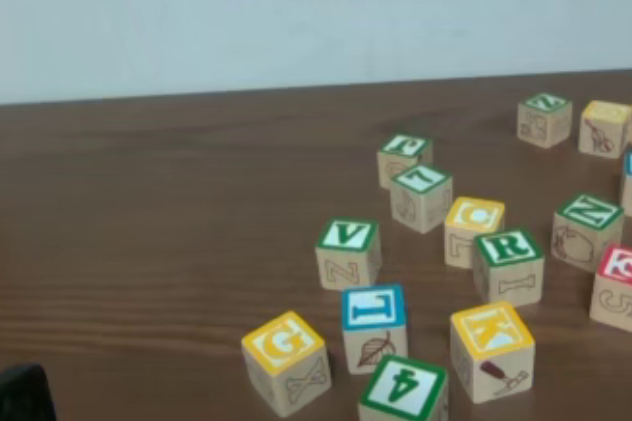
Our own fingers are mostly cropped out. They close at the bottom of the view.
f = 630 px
The block located at (x=283, y=348) is located 20.0 centimeters from the end effector's fingertips.
